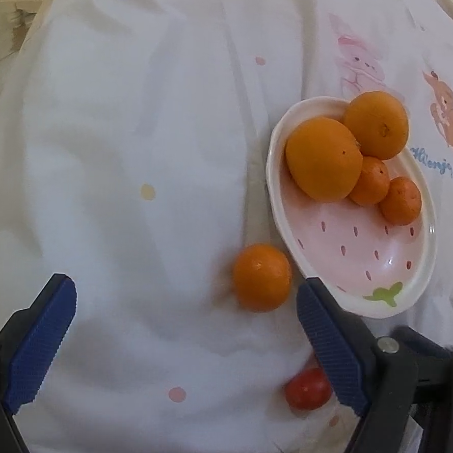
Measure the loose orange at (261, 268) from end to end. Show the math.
Actual size ≈ 4.2 cm
Endpoints: (261, 243), (261, 312)
Size in the image = 312 - 243 = 69 px
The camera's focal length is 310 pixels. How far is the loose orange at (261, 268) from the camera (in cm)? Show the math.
Depth = focal length × actual size / size in the image = 310 × 4.2 / 69 = 18.9 cm
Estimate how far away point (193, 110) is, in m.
0.22
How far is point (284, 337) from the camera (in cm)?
19.6
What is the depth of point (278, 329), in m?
0.20
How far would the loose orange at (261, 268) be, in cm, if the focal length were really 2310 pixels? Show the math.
Depth = focal length × actual size / size in the image = 2310 × 4.2 / 69 = 140.6 cm
